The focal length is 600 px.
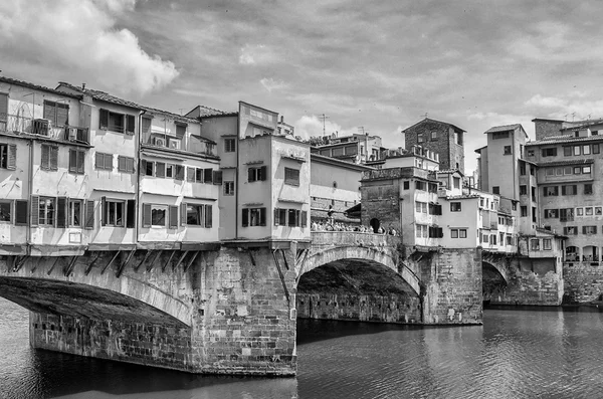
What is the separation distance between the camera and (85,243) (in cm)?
2936

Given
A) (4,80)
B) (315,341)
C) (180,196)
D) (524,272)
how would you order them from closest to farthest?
(4,80)
(180,196)
(315,341)
(524,272)

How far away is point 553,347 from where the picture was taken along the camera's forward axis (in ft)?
153

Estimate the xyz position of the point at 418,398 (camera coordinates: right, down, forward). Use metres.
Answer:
(6.27, 10.65, 32.22)

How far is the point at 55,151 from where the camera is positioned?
93.1ft

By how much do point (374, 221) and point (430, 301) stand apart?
9.15 metres

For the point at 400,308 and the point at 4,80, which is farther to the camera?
the point at 400,308

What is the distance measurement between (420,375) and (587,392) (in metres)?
9.38

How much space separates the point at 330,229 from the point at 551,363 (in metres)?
18.2

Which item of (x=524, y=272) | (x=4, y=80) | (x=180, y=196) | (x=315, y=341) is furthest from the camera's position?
(x=524, y=272)

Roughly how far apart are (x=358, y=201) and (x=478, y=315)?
54.9ft

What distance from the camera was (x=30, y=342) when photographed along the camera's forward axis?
4481 centimetres

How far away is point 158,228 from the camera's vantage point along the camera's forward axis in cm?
3328

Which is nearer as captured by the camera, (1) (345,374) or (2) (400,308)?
(1) (345,374)

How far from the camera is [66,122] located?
2977 cm

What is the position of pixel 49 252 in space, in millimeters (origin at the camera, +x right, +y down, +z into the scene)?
(-11567, 2447, 27656)

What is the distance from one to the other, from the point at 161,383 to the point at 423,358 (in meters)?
18.7

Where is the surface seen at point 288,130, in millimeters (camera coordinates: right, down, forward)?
(-1597, -8813, 76500)

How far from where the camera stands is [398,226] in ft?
184

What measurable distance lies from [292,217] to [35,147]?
50.4 feet

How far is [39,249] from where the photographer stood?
89.8 ft

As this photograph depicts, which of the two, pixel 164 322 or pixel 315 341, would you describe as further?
pixel 315 341

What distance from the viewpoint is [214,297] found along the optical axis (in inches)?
1391
